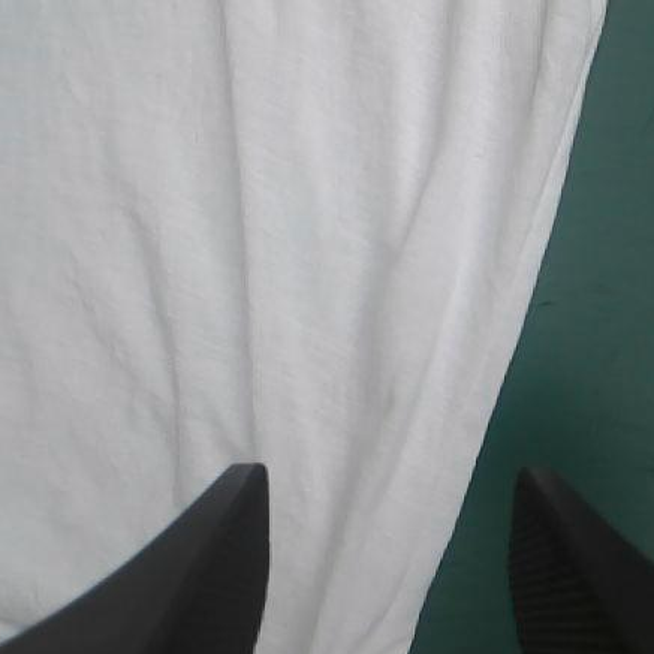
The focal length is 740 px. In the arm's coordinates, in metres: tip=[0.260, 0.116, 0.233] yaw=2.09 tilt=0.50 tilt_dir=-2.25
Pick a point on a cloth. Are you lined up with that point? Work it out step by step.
Cloth: at (214, 235)
Going straight down, the gripper lands at: (463, 454)
Gap right in the picture ≈ -0.098 m
Gap up in the picture ≈ 0.082 m
Picture right, in the arm's axes = (cos(yaw), sin(yaw)) = (cos(2.09), sin(2.09)) = (-0.496, 0.868)
Picture up, in the arm's axes = (-sin(yaw), cos(yaw)) = (-0.868, -0.496)
Move = gap right × picture right + gap up × picture up = -0.098 × (-0.496, 0.868) + 0.082 × (-0.868, -0.496) = (-0.023, -0.126) m
Target = tip + move = (0.260, 0.116) + (-0.023, -0.126) = (0.237, -0.010) m
Length of the move = √((-0.023)² + (-0.126)²) = 0.128 m
Lined up (within 0.02 m)? 0.128 ≥ 0.02, so no
